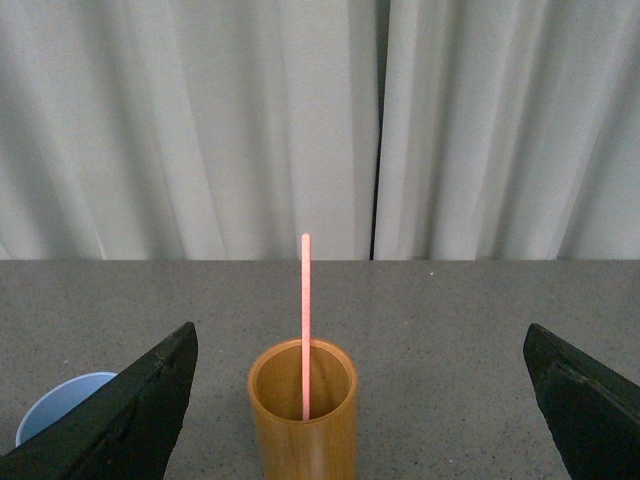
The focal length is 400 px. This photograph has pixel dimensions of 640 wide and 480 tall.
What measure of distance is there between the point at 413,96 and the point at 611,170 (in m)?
0.34

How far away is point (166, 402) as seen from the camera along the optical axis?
0.08 m

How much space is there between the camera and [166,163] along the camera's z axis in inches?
23.41

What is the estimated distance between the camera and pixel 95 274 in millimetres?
658

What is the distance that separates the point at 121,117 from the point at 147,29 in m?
0.14

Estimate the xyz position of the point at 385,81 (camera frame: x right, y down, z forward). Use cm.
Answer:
(8.8, -22.1, 53.6)

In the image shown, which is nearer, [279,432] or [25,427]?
[279,432]

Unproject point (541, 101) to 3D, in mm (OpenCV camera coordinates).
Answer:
(312, -203, 558)

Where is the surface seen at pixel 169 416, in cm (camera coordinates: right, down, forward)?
(-3.2, 3.7, 8.5)

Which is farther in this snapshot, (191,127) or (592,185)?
(592,185)

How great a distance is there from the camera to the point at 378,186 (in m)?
0.61

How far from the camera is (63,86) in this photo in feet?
1.75

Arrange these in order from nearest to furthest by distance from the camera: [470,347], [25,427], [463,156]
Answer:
1. [25,427]
2. [470,347]
3. [463,156]

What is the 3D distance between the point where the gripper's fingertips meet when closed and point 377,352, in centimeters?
40.4

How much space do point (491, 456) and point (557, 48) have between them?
1.652ft

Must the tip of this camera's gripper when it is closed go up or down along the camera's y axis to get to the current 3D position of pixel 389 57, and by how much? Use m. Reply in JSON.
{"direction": "up", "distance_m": 0.262}

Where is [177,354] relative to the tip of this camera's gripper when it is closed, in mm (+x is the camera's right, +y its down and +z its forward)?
(-39, 1, -14)

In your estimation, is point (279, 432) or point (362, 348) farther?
point (362, 348)

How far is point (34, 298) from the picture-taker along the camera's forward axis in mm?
604

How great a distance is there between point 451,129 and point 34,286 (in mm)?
692

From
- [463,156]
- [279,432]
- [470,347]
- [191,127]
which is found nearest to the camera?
[279,432]

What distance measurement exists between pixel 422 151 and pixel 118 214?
49.3 cm

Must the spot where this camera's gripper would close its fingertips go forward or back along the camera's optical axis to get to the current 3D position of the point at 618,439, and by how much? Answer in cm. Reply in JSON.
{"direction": "back", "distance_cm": 2.8}

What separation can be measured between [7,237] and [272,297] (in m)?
0.48

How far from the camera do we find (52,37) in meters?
0.50

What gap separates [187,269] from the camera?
26.00 inches

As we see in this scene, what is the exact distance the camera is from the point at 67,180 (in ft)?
2.07
